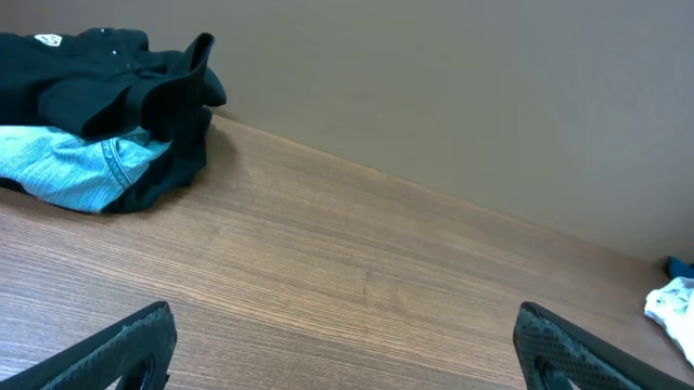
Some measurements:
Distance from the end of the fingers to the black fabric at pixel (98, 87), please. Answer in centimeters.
36cm, roughly.
